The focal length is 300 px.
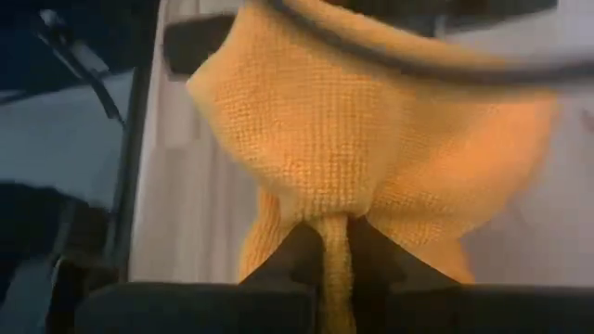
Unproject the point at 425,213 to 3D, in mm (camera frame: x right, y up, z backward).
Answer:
(41, -15, -97)

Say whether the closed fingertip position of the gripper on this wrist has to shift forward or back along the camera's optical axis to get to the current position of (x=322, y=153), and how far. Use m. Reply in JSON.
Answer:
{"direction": "back", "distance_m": 0.022}

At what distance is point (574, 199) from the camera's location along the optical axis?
0.164m

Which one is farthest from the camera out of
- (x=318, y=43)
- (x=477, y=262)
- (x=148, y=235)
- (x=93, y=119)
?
(x=93, y=119)

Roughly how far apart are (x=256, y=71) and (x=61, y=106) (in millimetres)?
305

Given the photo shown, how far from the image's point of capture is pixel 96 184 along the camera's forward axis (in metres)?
0.236

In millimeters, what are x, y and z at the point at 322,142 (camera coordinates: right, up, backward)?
(7, 7, -87)

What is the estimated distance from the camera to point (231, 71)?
0.092 metres

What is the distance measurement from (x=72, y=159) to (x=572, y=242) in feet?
1.155

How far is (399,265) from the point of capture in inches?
2.53

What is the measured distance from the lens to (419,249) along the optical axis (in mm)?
98

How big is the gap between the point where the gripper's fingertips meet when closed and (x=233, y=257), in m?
0.097

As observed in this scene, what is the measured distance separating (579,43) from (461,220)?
218mm

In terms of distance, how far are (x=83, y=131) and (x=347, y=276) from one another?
29.0cm

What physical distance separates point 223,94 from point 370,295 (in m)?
0.069

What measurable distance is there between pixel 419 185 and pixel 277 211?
4.7 cm

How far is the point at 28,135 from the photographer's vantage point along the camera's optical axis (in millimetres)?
284

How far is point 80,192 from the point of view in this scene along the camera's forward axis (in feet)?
0.772

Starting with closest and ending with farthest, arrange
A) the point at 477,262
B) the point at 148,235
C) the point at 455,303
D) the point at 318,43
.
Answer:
the point at 455,303 → the point at 318,43 → the point at 477,262 → the point at 148,235

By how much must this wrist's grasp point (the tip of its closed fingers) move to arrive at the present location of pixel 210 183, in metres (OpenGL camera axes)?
(-0.073, 0.008, -0.107)

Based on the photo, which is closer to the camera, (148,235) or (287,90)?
(287,90)

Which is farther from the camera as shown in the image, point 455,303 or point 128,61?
point 128,61

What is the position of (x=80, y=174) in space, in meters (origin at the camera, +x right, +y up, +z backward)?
(-0.178, -0.005, -0.245)

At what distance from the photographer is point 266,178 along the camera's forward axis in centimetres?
9.0

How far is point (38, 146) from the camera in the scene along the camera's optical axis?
0.898 ft

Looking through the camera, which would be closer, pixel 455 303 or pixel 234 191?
pixel 455 303

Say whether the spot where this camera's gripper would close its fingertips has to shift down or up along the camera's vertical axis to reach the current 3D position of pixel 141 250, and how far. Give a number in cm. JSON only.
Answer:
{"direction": "down", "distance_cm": 3.6}
